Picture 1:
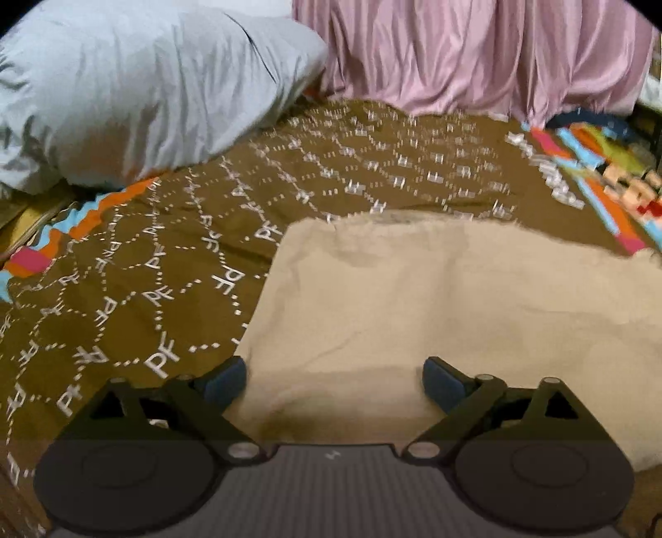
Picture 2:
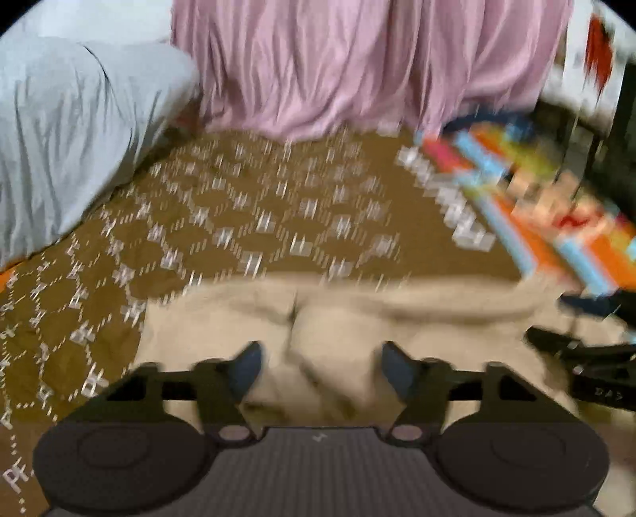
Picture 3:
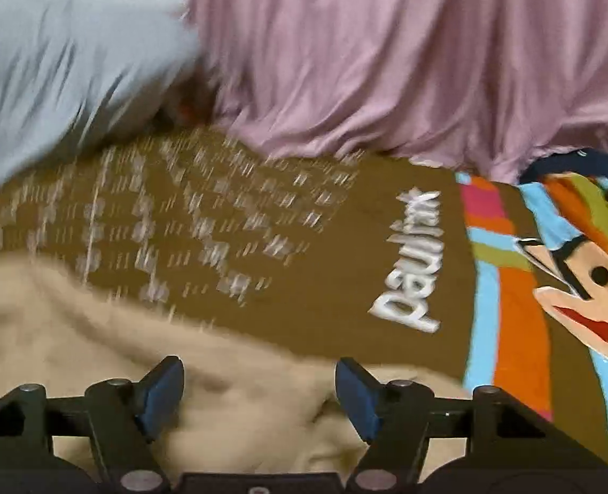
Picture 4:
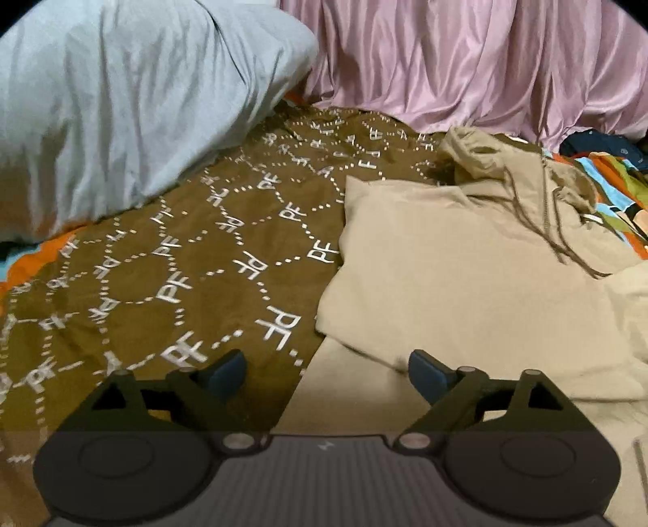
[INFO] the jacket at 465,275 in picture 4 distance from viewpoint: 23.6 centimeters
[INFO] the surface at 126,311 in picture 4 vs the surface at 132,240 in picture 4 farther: the surface at 132,240 in picture 4
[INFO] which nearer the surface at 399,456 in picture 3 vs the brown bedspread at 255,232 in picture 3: the surface at 399,456 in picture 3
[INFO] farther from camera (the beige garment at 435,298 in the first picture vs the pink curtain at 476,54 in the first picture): the pink curtain
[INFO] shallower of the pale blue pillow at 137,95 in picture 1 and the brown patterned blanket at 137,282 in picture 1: the brown patterned blanket
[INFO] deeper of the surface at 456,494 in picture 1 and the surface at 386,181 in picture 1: the surface at 386,181 in picture 1
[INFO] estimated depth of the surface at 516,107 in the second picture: 100.2 centimeters
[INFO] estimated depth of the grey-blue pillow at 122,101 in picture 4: 27.8 centimeters
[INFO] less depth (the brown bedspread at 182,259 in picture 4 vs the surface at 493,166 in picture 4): the brown bedspread at 182,259 in picture 4
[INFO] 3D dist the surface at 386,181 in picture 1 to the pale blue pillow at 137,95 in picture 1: 45.9 centimeters
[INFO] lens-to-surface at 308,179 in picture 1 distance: 43.9 centimeters
